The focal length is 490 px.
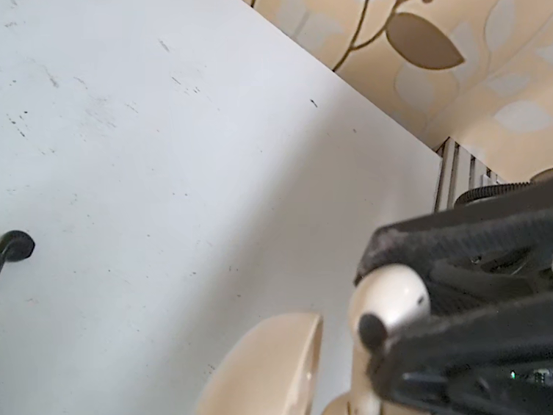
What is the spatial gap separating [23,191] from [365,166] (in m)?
0.312

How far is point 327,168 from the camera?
491 millimetres

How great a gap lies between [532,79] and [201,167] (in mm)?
446

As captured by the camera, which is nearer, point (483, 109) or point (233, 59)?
point (233, 59)

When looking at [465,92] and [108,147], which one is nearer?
[108,147]

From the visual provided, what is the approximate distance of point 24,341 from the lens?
0.944ft

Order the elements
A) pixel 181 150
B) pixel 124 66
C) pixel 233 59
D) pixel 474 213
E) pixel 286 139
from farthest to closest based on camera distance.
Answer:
pixel 233 59 > pixel 286 139 > pixel 124 66 > pixel 181 150 > pixel 474 213

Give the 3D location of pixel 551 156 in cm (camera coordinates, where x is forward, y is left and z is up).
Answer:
(63.0, -38.9, 6.7)

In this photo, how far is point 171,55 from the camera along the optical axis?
486 millimetres

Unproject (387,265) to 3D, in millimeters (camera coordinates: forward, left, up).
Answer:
(92, -22, -10)

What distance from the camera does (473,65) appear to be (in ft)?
2.004

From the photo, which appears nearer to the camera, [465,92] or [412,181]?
[412,181]

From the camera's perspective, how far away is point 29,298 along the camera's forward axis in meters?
0.301

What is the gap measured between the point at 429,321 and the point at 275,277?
0.991ft

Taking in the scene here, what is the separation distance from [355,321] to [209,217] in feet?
1.006

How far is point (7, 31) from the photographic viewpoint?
1.358ft

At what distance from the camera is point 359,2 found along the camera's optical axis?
63.0cm

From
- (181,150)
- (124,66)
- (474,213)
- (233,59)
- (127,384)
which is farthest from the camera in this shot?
(233,59)

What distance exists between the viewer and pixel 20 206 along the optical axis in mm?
332

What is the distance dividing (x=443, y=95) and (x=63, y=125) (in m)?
0.469

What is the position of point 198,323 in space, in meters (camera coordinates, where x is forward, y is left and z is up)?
(0.333, 0.045, -0.069)

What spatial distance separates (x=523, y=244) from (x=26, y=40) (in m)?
0.419

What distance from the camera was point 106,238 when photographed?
0.343m
